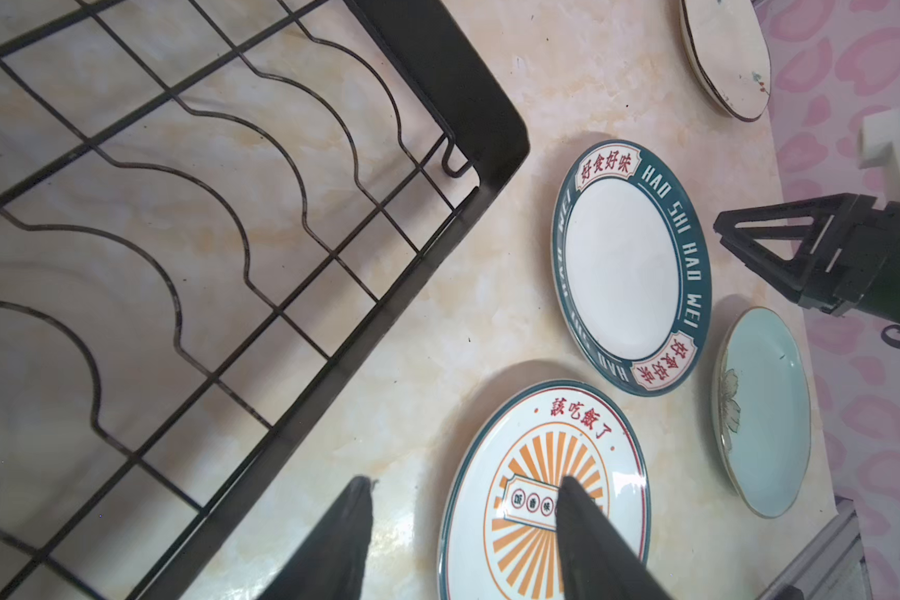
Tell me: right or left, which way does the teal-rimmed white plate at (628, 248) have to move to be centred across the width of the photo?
left
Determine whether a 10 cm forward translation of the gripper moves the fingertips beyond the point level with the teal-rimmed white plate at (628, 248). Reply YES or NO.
NO
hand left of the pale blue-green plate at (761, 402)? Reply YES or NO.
YES
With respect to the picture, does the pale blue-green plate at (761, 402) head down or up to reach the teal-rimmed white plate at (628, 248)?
up
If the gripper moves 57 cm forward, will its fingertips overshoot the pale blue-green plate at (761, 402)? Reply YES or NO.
YES
